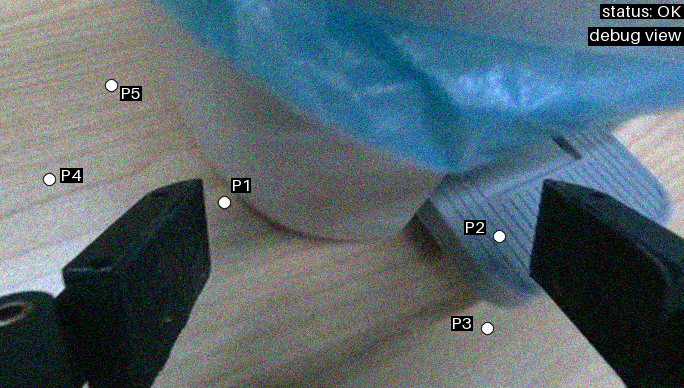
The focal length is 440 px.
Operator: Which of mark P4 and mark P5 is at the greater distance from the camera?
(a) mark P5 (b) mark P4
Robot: a
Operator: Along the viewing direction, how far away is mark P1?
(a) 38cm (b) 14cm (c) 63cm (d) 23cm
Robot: b
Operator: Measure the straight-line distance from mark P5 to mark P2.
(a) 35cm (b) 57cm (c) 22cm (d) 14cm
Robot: d
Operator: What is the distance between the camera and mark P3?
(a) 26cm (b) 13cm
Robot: b
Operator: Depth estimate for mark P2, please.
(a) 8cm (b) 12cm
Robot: b
